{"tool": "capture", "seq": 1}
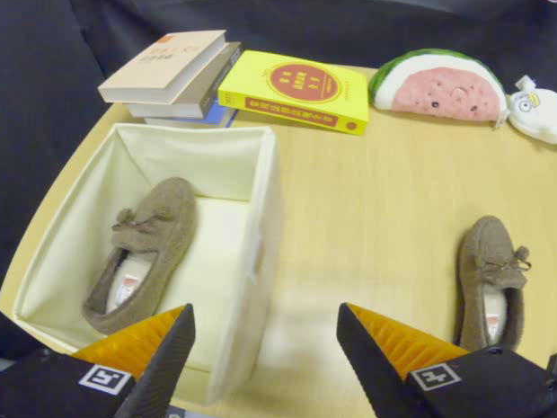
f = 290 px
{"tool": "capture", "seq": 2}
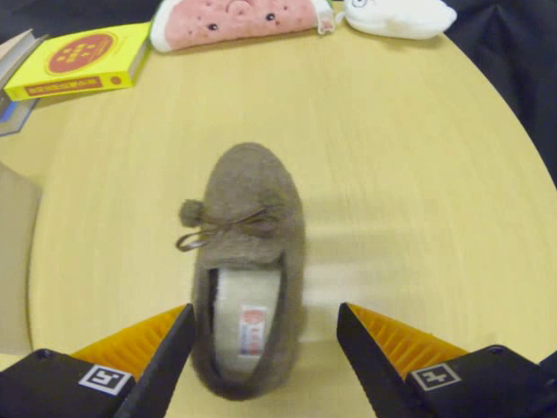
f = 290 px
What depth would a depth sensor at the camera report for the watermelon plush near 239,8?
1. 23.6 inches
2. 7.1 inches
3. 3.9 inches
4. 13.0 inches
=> 4.
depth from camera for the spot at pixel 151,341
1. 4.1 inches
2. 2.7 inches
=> 1.
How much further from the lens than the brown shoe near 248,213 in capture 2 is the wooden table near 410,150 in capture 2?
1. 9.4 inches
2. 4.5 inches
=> 2.
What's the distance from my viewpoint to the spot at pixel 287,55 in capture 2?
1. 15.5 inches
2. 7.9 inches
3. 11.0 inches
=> 1.
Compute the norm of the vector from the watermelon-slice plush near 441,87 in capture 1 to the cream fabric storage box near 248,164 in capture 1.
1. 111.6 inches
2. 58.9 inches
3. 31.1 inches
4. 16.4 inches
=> 4.
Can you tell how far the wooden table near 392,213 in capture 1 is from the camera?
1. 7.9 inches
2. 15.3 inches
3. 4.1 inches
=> 2.
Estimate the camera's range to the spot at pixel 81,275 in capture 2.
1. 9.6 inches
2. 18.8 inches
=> 1.
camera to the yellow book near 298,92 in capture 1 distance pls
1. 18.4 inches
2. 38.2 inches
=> 1.
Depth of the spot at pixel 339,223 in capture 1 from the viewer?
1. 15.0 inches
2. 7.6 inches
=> 1.
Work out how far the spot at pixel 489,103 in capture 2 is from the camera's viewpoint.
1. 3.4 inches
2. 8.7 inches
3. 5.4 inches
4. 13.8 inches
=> 4.
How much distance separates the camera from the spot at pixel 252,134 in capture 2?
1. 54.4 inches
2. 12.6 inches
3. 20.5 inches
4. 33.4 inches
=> 2.
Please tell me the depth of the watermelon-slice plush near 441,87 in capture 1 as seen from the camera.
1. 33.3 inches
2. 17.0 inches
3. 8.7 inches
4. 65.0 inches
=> 2.
